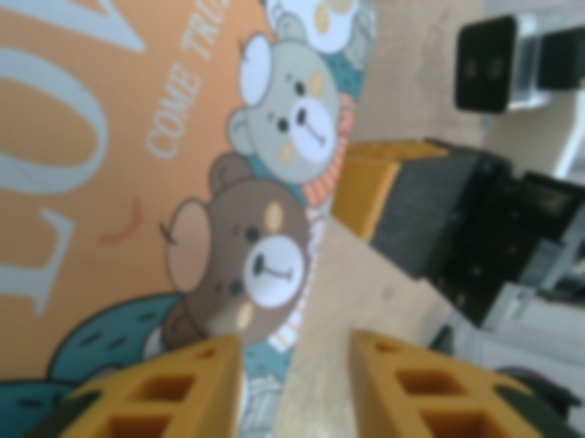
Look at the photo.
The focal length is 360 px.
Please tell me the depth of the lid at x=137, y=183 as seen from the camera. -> 73mm
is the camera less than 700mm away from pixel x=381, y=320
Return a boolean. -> true
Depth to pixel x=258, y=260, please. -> 103mm
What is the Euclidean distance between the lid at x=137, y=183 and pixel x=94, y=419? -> 43mm
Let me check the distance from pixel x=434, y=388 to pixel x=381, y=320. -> 287mm
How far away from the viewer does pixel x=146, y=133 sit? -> 74mm
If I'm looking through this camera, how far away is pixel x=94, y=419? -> 56mm
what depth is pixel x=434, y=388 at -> 72mm
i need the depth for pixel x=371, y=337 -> 85mm
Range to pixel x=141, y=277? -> 76mm
